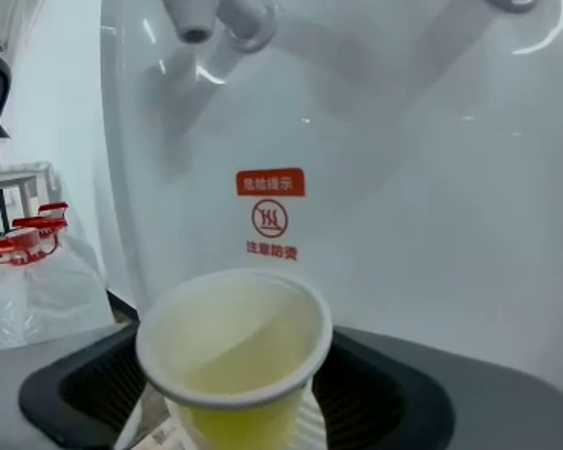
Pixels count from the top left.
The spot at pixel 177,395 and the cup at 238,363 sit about 55 millimeters from each other.
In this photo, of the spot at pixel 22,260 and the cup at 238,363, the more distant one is the spot at pixel 22,260.
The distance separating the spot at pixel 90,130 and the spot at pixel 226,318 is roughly 857 millimeters.
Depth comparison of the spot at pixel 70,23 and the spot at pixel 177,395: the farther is the spot at pixel 70,23.
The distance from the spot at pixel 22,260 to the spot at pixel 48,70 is 1209 millimeters.
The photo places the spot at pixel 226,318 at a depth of 110 millimeters.
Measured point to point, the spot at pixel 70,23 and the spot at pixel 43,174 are 752 millimeters apart.
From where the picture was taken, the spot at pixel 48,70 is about 647 millimeters away.
